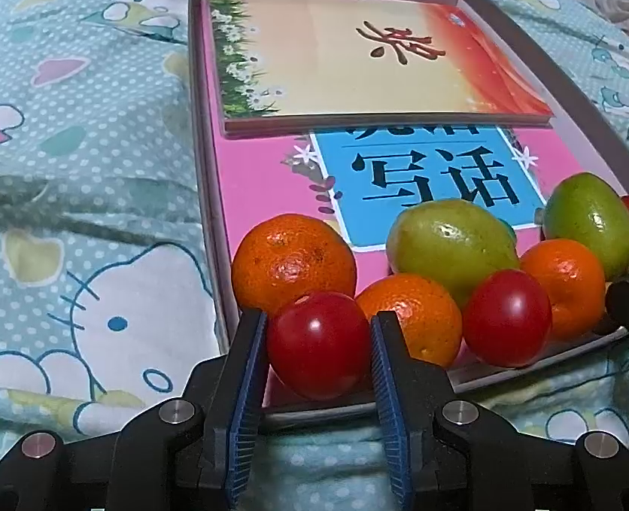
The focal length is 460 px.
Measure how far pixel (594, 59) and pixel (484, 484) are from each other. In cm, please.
Around 44 cm
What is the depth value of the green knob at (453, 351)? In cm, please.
No green knob visible
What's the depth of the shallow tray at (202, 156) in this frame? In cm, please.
Around 16 cm
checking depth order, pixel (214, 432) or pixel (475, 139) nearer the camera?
Pixel (214, 432)
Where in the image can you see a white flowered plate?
Can't see any white flowered plate
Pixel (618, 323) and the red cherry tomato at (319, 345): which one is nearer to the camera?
The red cherry tomato at (319, 345)
